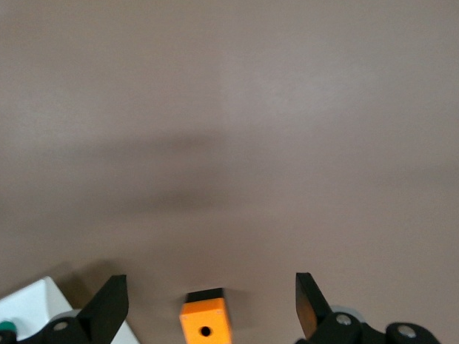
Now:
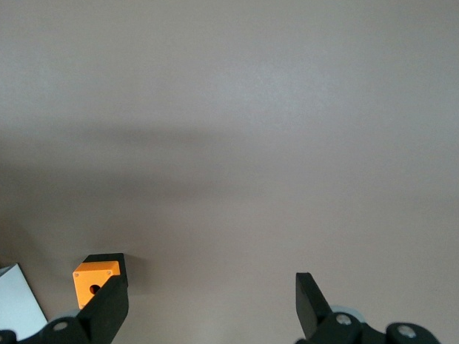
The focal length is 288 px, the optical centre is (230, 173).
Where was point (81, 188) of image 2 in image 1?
[174, 225]
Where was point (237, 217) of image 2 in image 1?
[342, 236]
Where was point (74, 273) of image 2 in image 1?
[181, 316]
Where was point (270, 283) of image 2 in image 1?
[385, 303]
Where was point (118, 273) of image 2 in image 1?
[225, 311]
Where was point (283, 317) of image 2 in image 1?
hidden
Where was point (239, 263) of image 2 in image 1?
[348, 285]
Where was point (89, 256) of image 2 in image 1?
[189, 294]
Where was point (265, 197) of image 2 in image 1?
[371, 210]
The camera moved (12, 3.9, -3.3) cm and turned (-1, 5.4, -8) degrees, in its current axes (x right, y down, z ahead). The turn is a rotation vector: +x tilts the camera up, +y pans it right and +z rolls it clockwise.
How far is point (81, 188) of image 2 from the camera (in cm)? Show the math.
Same point in image 1: (174, 225)
Lens distortion: small
Corrected for the turn = (174, 225) rotated by (1, -5.4, 8) degrees = (139, 211)
Disparity in x = 139 − 81 = 58 px
Pixels from centre = 139 − 230 = -91 px
Depth = (focal length × move right − pixels from centre × move ahead) / disparity = (288 × 12 − (-91) × (-3.3)) / 58 = (3456 − 300.3) / 58 = 3155.7 / 58 = 54.4 cm
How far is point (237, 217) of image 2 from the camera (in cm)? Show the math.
Same point in image 1: (342, 236)
Lens distortion: small
Corrected for the turn = (342, 236) rotated by (1, -5.4, 8) degrees = (302, 242)
Disparity in x = 302 − 237 = 65 px
Pixels from centre = 302 − 230 = 72 px
Depth = (focal length × move right − pixels from centre × move ahead) / disparity = (288 × 12 − 72 × (-3.3)) / 65 = (3456 − (-237.6)) / 65 = 3693.6 / 65 = 56.8 cm
